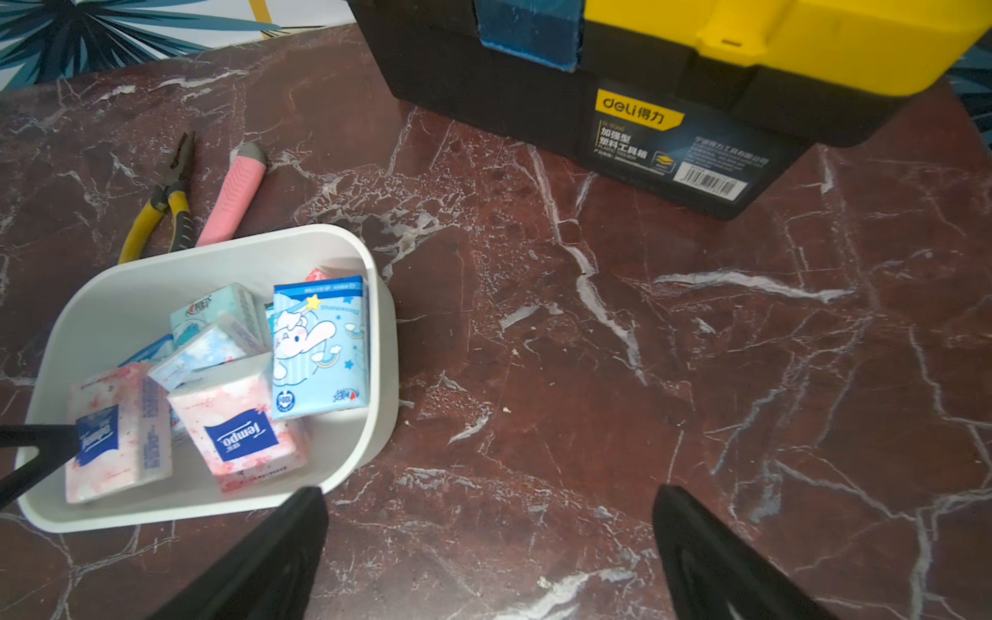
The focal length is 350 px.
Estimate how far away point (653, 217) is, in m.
0.281
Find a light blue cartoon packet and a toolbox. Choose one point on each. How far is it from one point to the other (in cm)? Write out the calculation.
Light blue cartoon packet: at (318, 311), depth ≈ 20.7 cm
Toolbox: at (683, 95), depth ≈ 18.8 cm
Difference in the image plane ≈ 23.4 cm
Depth difference = 20.7 - 18.8 = 1.9 cm
Distance = sqrt(difference in the image plane^2 + depth difference^2) = sqrt(23.4^2 + 1.9^2) = 23.5 cm
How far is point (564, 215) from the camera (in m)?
0.293
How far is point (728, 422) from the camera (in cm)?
23.3
